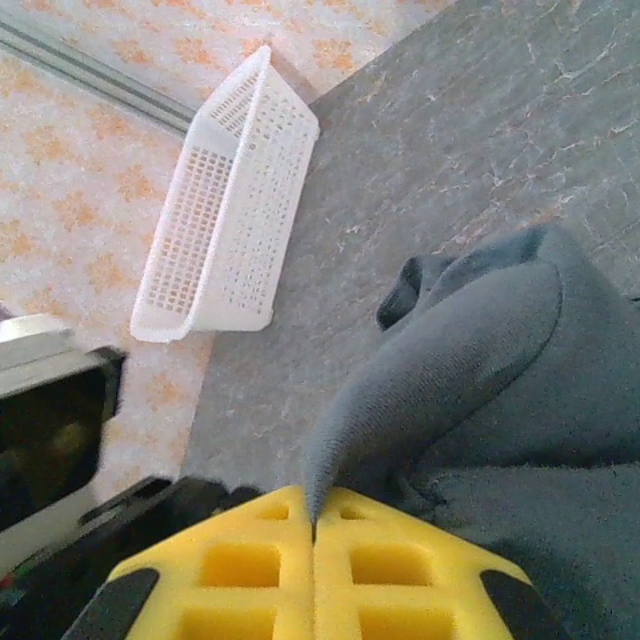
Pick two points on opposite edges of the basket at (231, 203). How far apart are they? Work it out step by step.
Actual span ≈ 31.4 cm
Opposite edges: (198, 329), (270, 54)
Span in the image = √((270 - 198)² + (329 - 54)²) = 284 px
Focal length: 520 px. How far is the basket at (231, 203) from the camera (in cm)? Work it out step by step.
Depth = focal length · actual span / span in the image = 520 · 31.4 / 284 = 57.5 cm
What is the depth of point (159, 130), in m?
0.789
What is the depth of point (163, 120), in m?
0.781
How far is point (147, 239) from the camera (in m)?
0.773
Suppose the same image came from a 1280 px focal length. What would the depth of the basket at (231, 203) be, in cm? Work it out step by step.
Depth = focal length · actual span / span in the image = 1280 · 31.4 / 284 = 141.5 cm
